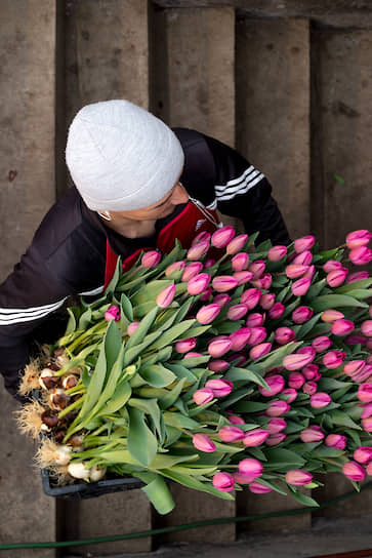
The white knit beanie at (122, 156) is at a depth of 1.515 m.
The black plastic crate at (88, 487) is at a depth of 1.809 m.
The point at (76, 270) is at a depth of 1.820 m.
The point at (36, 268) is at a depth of 1.821 m.
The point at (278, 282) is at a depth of 1.771 m.
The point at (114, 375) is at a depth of 1.641 m.
